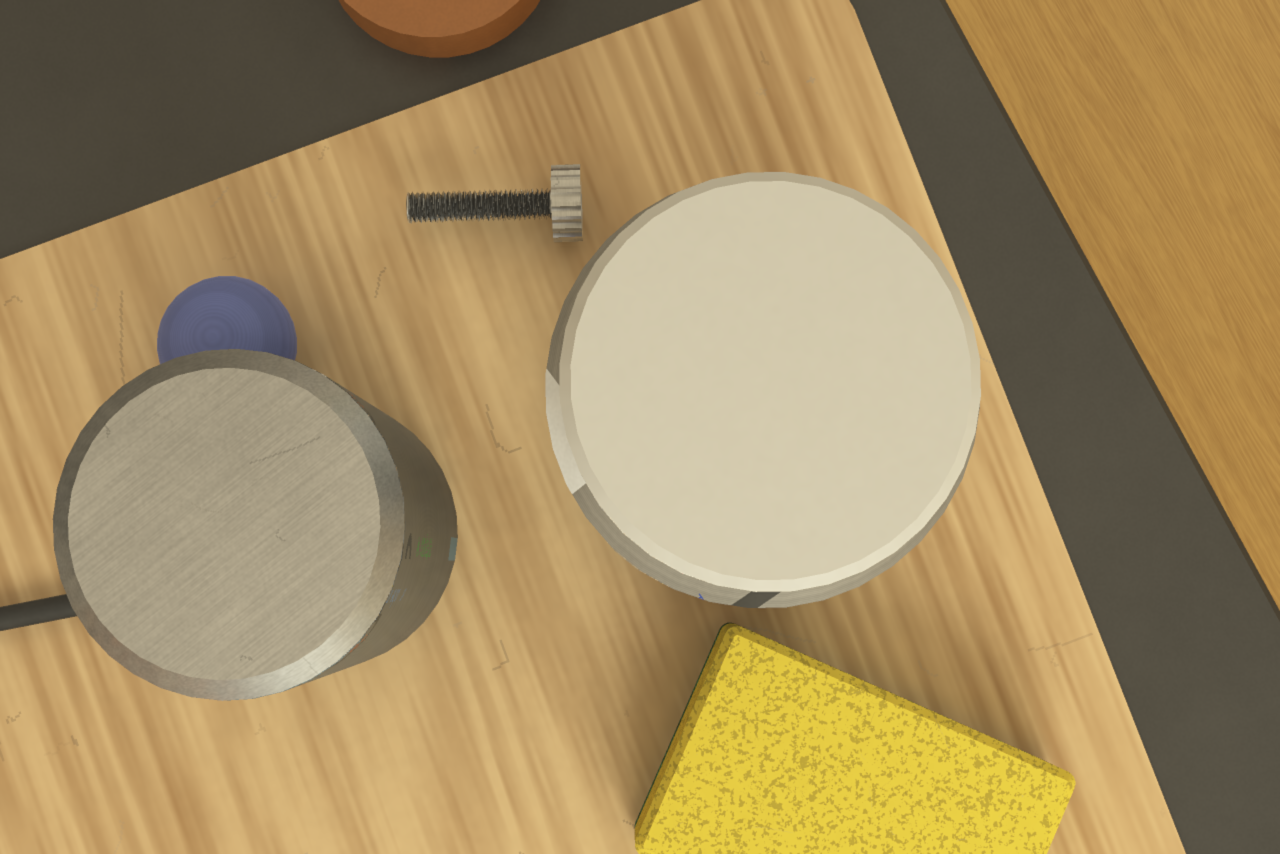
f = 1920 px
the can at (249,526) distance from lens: 35.7 cm
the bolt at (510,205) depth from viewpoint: 47.2 cm
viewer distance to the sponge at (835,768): 44.3 cm
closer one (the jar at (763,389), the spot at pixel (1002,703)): the jar at (763,389)
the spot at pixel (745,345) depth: 32.9 cm
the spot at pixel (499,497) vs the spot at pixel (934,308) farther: the spot at pixel (499,497)
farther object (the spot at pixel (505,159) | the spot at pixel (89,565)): the spot at pixel (505,159)
